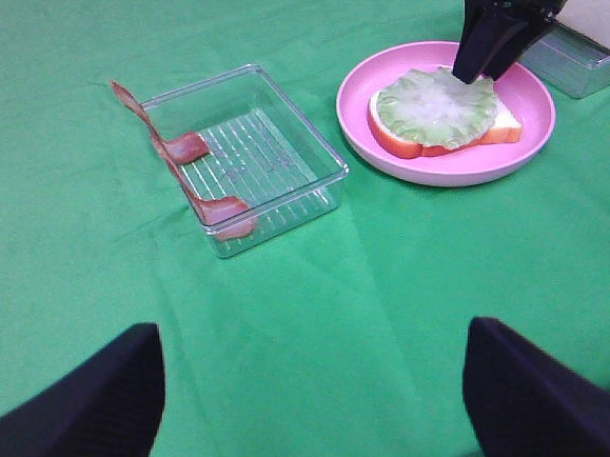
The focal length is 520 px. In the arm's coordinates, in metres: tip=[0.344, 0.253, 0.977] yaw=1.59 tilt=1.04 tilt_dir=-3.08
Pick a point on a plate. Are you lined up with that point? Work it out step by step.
Plate: pixel (484, 163)
Where the gripper would land if it went straight down: below the image
Offset right in the image ≈ 0.154 m
Offset up in the image ≈ 0.301 m
Image right, in the arm's axes = (cos(yaw), sin(yaw)) = (cos(1.59), sin(1.59)) = (-0.019, 1.000)
Image up, in the arm's axes = (-sin(yaw), cos(yaw)) = (-1.000, -0.019)
Move = offset right * image right + offset up * image up = 0.154 * (-0.019, 1.000) + 0.301 * (-1.000, -0.019) = (-0.304, 0.148) m
Target = tip + move = (0.344, 0.253) + (-0.304, 0.148) = (0.040, 0.401) m
Distance to move = sqrt((-0.304)^2 + 0.148^2) = 0.338 m
Lined up (within 0.02 m)? 0.338 >= 0.02, so no
